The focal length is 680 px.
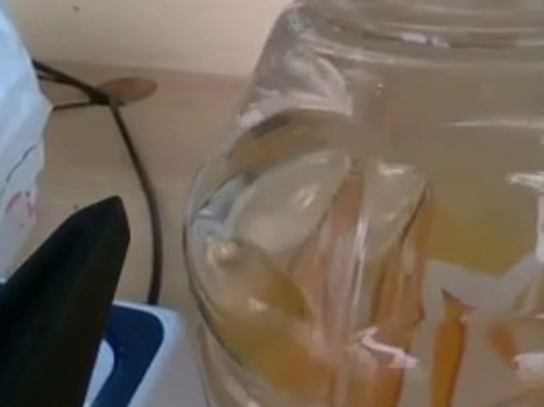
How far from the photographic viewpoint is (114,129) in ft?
1.56

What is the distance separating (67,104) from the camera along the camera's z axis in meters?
0.51

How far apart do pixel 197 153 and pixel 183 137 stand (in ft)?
0.08

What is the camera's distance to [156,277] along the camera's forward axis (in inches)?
13.41

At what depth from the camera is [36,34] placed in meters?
0.57

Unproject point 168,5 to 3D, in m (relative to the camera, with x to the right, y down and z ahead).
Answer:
(-0.074, -0.144, 0.515)

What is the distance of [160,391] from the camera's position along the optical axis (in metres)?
0.19

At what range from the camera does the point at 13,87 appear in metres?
0.27

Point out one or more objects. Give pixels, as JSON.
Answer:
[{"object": "bottle", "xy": [470, 327]}]

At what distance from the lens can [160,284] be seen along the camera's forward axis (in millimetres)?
337

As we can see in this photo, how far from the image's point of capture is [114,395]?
0.615 ft

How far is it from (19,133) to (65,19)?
0.32 metres

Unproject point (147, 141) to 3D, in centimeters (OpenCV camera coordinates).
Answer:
(-8.0, -3.9, 45.6)
